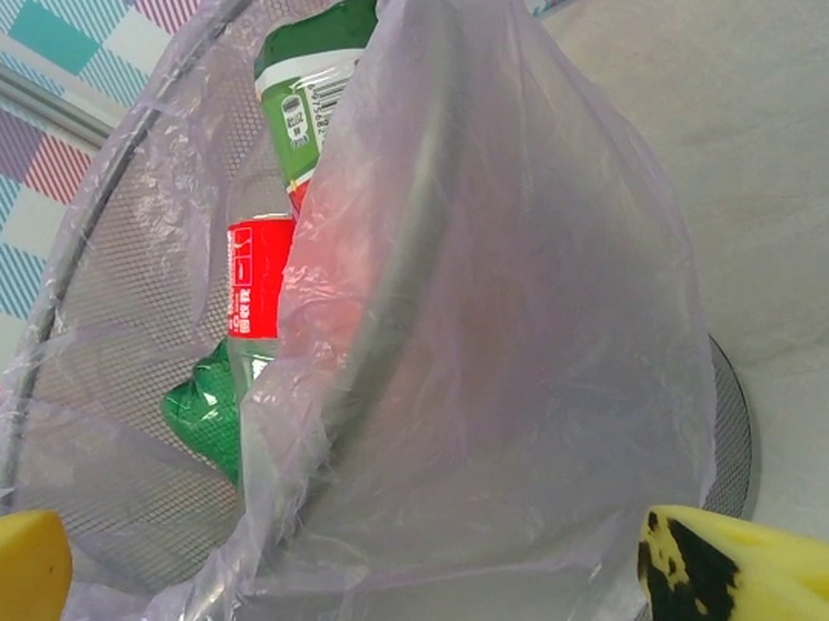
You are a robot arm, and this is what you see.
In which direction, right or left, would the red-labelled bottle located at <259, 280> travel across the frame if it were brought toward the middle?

Right

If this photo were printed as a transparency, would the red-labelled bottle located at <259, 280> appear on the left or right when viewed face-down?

Right

